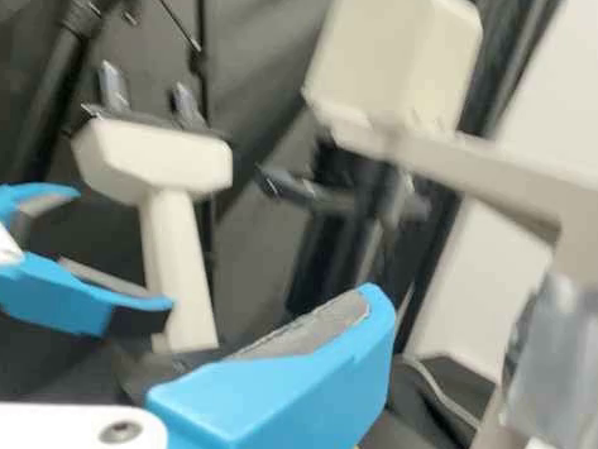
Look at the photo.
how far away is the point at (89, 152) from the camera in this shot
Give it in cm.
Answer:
Around 46.3 centimeters
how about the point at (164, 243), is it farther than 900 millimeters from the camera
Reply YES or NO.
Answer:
NO
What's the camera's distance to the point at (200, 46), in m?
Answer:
Around 0.687 meters
